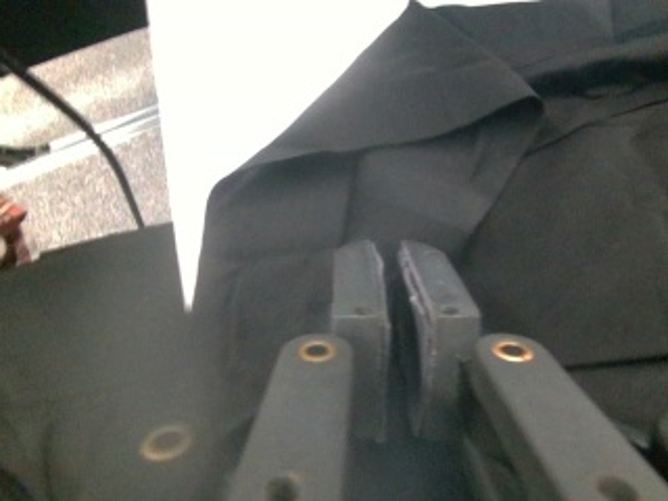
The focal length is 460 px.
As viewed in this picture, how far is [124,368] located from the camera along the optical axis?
0.908ft

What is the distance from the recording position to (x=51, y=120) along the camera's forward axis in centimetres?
129.1

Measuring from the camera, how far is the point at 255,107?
170mm

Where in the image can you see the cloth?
(614, 209)

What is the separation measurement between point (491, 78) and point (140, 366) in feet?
0.81

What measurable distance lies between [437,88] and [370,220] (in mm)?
58

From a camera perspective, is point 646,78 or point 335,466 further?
point 646,78

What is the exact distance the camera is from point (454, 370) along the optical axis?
0.08m

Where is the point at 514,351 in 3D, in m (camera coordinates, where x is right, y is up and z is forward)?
(0.028, -0.015, 0.068)

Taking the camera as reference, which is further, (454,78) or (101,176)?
(101,176)

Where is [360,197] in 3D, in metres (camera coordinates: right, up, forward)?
(0.009, 0.017, 0.148)

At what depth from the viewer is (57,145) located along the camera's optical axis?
124.0 centimetres

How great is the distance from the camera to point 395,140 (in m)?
0.15

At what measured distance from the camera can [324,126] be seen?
0.16m

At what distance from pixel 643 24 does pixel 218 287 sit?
182 mm

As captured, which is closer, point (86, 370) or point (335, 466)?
point (335, 466)

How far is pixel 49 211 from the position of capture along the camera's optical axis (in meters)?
1.13

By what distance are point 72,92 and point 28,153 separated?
221 millimetres
